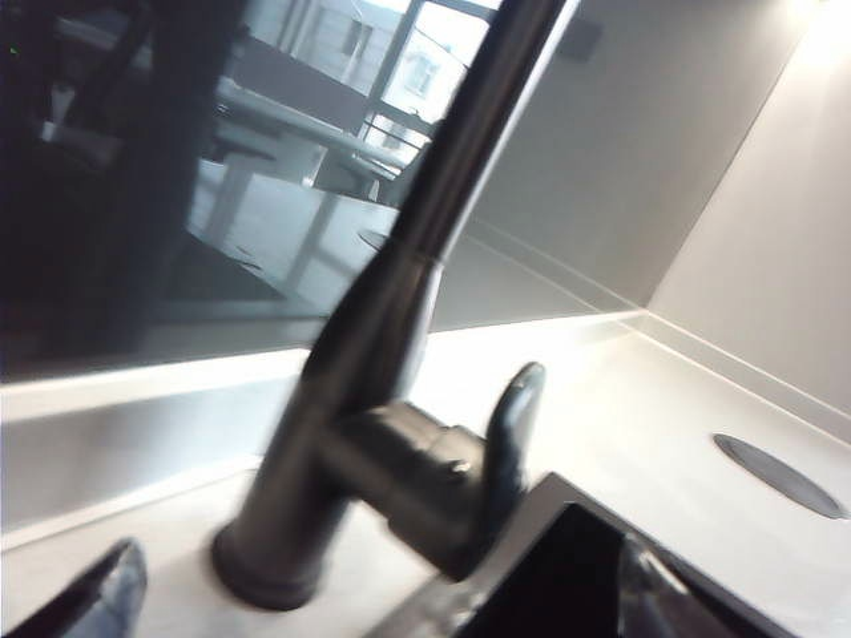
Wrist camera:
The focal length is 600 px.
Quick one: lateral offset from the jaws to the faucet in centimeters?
left: 2.2 centimeters
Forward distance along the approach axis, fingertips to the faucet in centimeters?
9.8 centimeters
